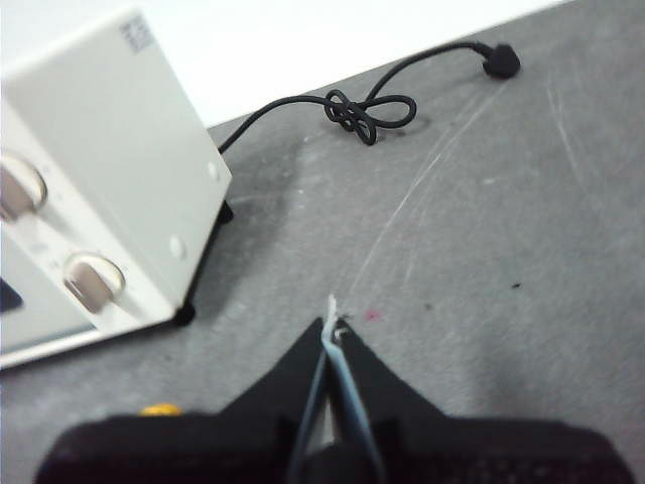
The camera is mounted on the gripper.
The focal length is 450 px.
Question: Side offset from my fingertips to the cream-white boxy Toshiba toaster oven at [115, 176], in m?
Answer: left by 0.137 m

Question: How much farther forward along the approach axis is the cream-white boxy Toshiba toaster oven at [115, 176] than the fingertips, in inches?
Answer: about 6.8 in

